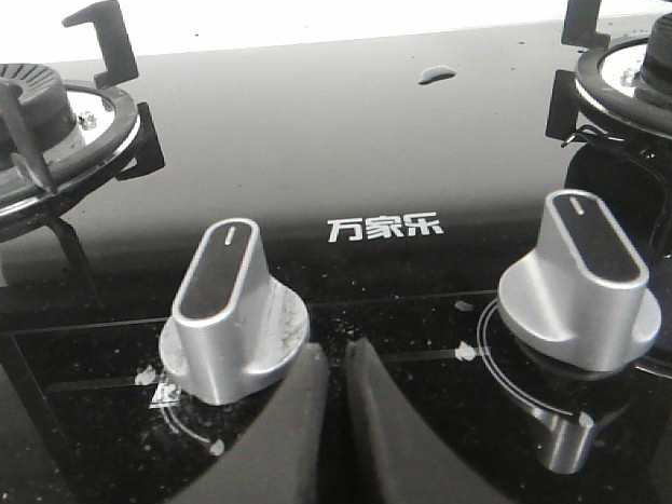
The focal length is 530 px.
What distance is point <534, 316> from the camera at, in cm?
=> Around 15.6 cm.
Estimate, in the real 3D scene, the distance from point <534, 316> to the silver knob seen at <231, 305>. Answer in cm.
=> 8.7 cm or so.
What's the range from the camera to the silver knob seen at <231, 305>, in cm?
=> Somewhere near 13.8 cm.
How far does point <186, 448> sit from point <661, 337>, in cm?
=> I'd say 14.6 cm.
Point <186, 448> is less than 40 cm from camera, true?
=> Yes
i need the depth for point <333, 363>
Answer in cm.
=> 17.0 cm.
